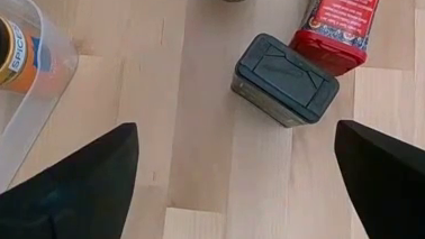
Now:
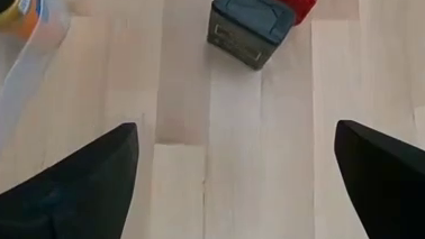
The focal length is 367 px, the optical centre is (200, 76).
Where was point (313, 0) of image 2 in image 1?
[361, 60]
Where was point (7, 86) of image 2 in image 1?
[8, 135]
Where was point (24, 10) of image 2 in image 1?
[17, 68]
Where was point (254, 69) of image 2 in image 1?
[284, 126]
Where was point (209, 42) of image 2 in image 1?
[233, 91]
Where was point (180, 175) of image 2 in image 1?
out of view
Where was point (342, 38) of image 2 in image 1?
[392, 92]
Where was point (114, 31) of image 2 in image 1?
[126, 75]
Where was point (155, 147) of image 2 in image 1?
[167, 211]
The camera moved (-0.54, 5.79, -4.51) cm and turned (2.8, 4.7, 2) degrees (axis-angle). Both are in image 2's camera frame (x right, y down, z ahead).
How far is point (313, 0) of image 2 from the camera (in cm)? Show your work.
Same point in image 1: (361, 60)
Lens distortion: small
With the camera's turn undone = (361, 60) rotated by (-2.8, -4.7, -2) degrees = (326, 73)
Shift in y = 73 − 0 = 73 px
Pixels from centre = 73 − 76 = -3 px
Depth = (focal length × move down − pixels from centre × move ahead) ÷ shift = (367 × 5.79 − (-3) × (-4.51)) ÷ 73 = (2124.93 − 13.53) ÷ 73 = 2111.4 ÷ 73 = 28.9 cm
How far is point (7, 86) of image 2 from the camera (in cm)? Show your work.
Same point in image 1: (8, 135)
Lens distortion: small
With the camera's turn undone = (8, 135) rotated by (-2.8, -4.7, -2) degrees = (-32, 165)
Shift in y = 165 − 86 = 79 px
Pixels from centre = 165 − 76 = 89 px
Depth = (focal length × move down − pixels from centre × move ahead) ÷ shift = (367 × 5.79 − 89 × (-4.51)) ÷ 79 = (2124.93 − (-401.39)) ÷ 79 = 2526.32 ÷ 79 = 32.0 cm
